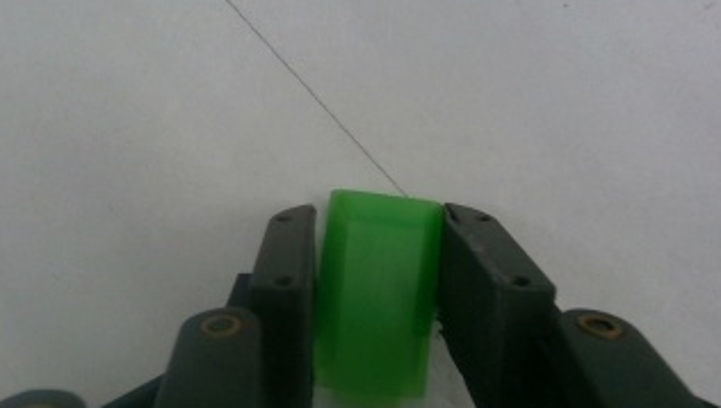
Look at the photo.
From the viewpoint of this photo, the spot at pixel column 286, row 3 is 11.9 cm away.
The spot at pixel column 521, row 96 appears at a camera distance of 11.9 cm.
From the lens, the spot at pixel column 133, row 358 is about 10.5 cm away.
Measured from the camera, the spot at pixel column 49, row 226 is 10.8 cm away.
